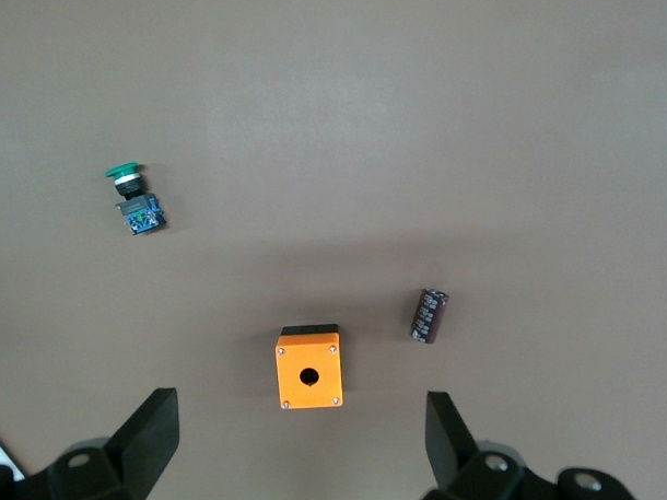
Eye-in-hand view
Input: Let me know the depth of the point at 161,487. A rough figure will do. Don't use digits.
Output: Five hundred eighty-four millimetres.
Input: Let me know the depth of the point at 275,229. A rough figure will do. Don't use digits.
Output: Five hundred sixteen millimetres.
Input: Let me know the depth of the point at 117,251. A rough figure will do. Don't use digits.
Output: Five hundred twenty-three millimetres.
Input: Let me know the depth of the point at 295,394. A rough figure will do. Don't use digits.
Output: Four hundred ninety millimetres.
Input: Let me know the depth of the point at 323,109. A rough figure will do. Don't use digits.
Output: Four hundred ninety millimetres.
